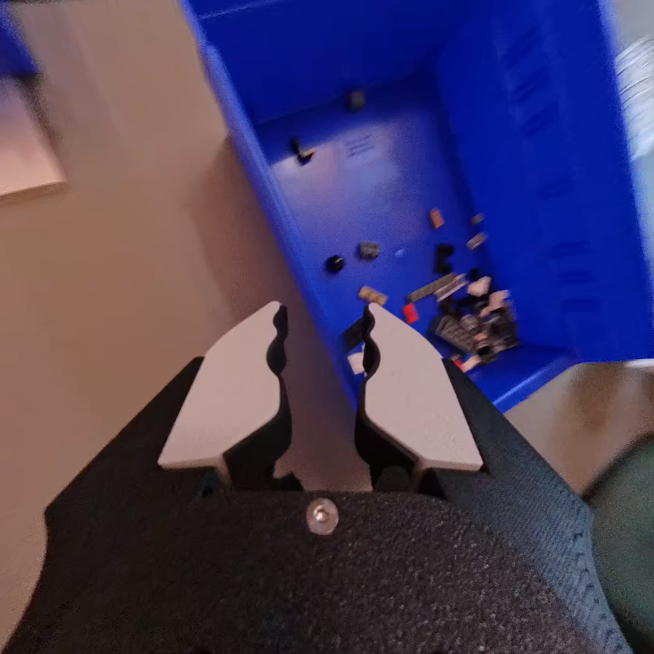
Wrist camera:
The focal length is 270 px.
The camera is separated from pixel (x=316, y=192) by 21.6 cm.
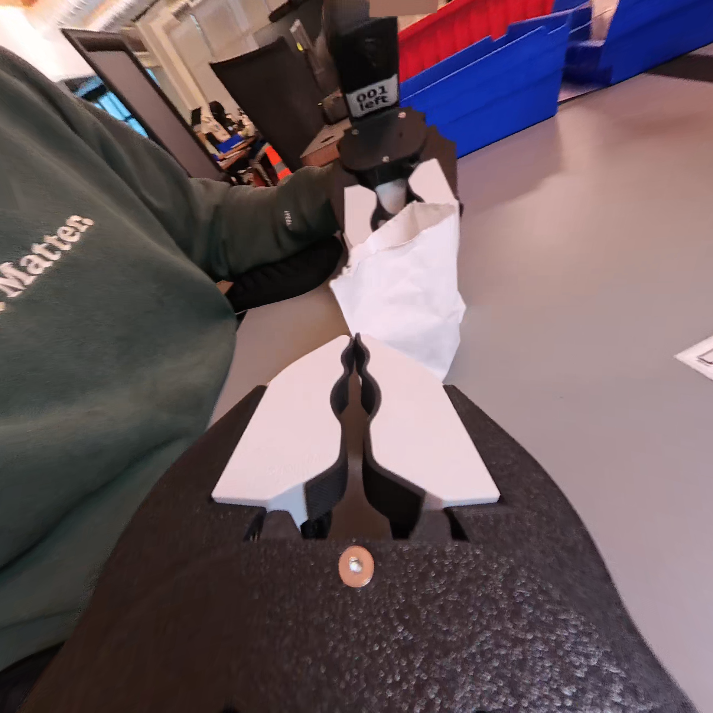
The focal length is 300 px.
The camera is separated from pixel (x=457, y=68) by 52.5 cm.
